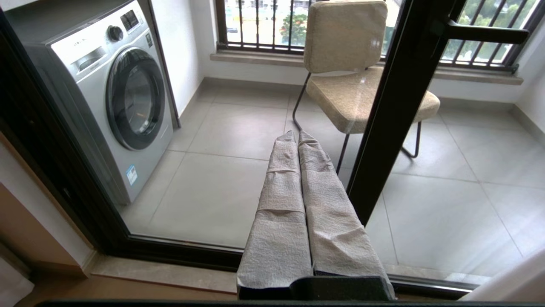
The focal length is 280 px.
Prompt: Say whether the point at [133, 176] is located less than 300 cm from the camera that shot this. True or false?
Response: True

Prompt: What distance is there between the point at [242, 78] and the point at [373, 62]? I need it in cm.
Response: Approximately 103.0 cm

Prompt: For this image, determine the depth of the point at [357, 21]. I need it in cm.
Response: Approximately 160.7 cm

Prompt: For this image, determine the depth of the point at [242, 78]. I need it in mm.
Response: Approximately 2295 mm

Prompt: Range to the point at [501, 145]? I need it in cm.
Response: Approximately 186.2 cm

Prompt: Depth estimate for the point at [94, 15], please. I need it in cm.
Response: Approximately 105.8 cm

